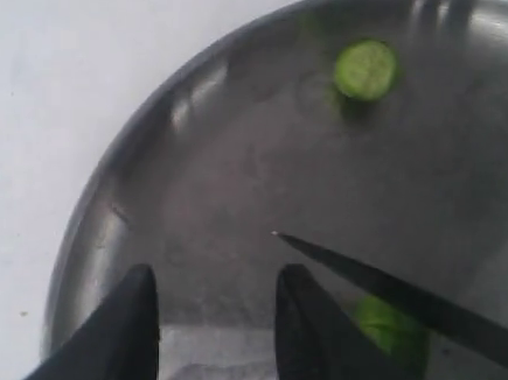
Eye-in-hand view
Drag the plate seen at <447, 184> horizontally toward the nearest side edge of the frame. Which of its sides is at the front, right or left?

Right.

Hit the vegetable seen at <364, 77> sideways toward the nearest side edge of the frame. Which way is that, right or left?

Right.

